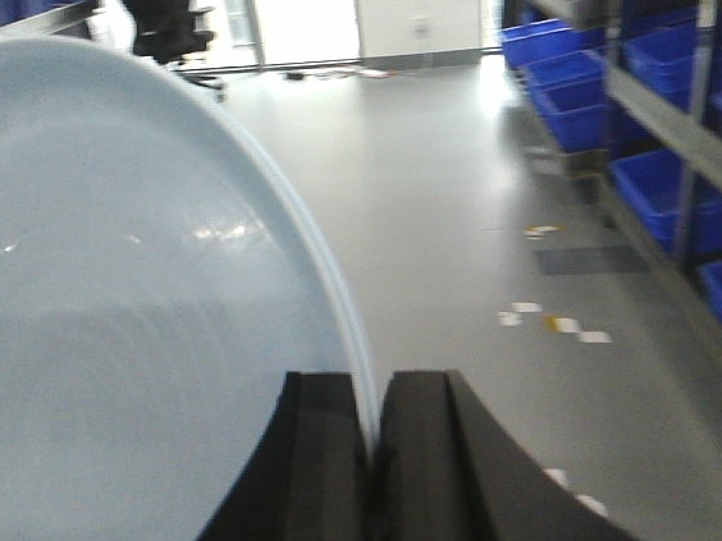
I wonder if the spot at (529, 289) is further away from the camera than the spot at (461, 151).
no
Order the spot at (668, 73) and the spot at (54, 499) by distance to the camera: which is closest?
The nearer one is the spot at (54, 499).
Has the spot at (151, 302) got more than 0.07 m of space between it and the camera?
yes
